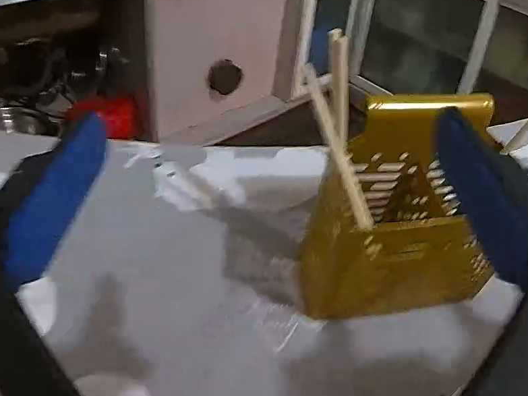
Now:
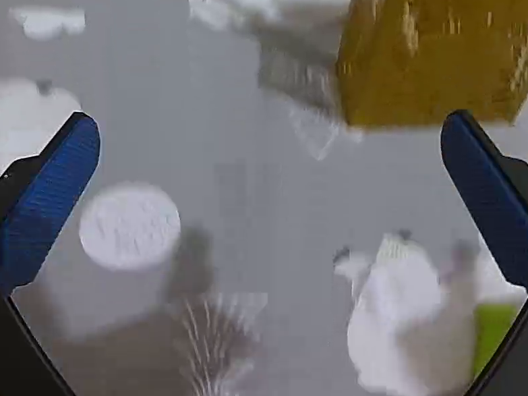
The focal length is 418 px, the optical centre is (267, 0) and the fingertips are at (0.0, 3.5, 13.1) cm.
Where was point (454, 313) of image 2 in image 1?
out of view
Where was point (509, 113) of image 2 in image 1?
[469, 294]
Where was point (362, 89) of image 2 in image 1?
[323, 289]
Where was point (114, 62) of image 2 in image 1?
[84, 240]
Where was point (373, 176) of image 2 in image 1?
[329, 367]
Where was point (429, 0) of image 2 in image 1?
[387, 238]
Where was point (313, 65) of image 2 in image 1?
[277, 256]
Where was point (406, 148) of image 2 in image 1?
[364, 340]
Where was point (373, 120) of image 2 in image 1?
[334, 313]
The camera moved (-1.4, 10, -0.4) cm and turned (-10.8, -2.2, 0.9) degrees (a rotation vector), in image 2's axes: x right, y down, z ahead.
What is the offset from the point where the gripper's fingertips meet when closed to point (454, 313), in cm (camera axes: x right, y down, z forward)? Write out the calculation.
In image 1: out of view, so can't triangulate
Depth by eye: about 17.0 cm
Right of the camera: about 10.6 cm
Down from the camera: about 17.9 cm
From the fingertips = (right, down, depth) - fingertips = (10.6, 17.9, 17.0) - (0.0, 3.5, 13.1) = (10.6, 14.4, 3.9) cm
Would the fingertips close on that exact spot? no
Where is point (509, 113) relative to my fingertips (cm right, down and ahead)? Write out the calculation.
In image 1: (469, 294)
Lens distortion: too large to triangulate
Depth by eye: about 29.6 cm
Right of the camera: about 20.1 cm
Down from the camera: about 9.4 cm
From the fingertips = (right, down, depth) - fingertips = (20.1, 9.4, 29.6) - (0.0, 3.5, 13.1) = (20.1, 5.9, 16.5) cm
Would the fingertips close on that exact spot? no
